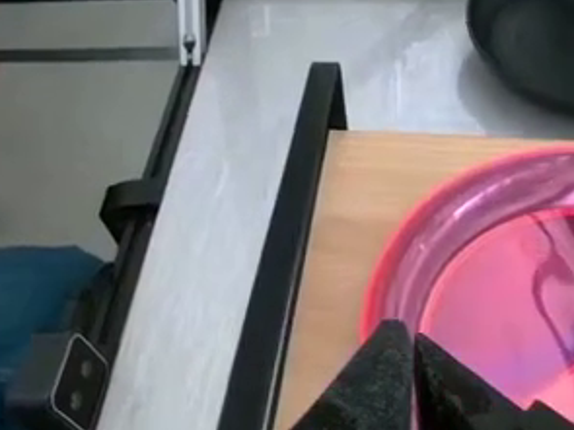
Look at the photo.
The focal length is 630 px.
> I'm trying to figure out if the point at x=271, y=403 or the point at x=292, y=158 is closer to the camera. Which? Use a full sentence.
Depth-wise, of the point at x=271, y=403 and the point at x=292, y=158, the nearer is the point at x=271, y=403.
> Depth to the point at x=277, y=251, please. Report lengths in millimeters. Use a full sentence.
From where the picture was taken, the point at x=277, y=251 is about 187 mm away.
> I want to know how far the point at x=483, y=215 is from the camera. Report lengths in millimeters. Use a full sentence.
The z-distance from the camera to the point at x=483, y=215 is 207 mm.
